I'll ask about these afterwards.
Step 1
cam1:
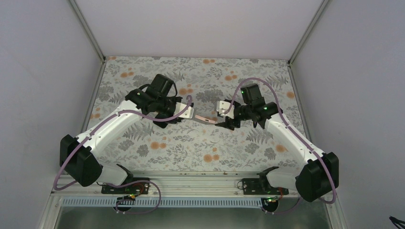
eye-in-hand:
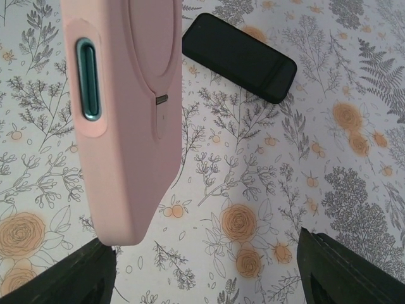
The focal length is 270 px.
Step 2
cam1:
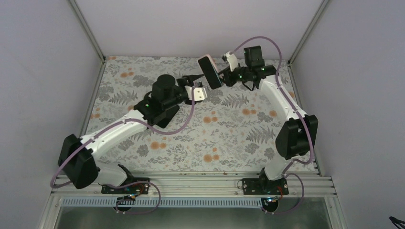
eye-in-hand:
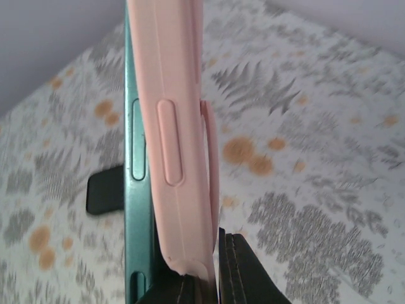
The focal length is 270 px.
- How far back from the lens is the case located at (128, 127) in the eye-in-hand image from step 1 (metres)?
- about 0.077 metres
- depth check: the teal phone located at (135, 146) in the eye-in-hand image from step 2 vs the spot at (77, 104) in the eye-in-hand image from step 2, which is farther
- the spot at (77, 104) in the eye-in-hand image from step 2
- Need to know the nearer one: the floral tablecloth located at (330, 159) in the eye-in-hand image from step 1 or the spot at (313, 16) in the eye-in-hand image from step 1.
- the floral tablecloth located at (330, 159) in the eye-in-hand image from step 1
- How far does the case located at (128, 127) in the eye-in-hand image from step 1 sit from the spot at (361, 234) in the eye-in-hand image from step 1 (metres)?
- about 0.327 metres
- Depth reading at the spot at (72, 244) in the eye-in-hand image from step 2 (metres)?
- about 0.408 metres
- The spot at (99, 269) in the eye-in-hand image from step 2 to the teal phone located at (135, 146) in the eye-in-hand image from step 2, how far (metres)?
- about 0.368 metres
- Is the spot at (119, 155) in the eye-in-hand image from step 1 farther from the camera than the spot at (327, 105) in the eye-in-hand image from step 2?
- no
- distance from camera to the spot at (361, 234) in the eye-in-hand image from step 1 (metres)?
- about 0.310 metres
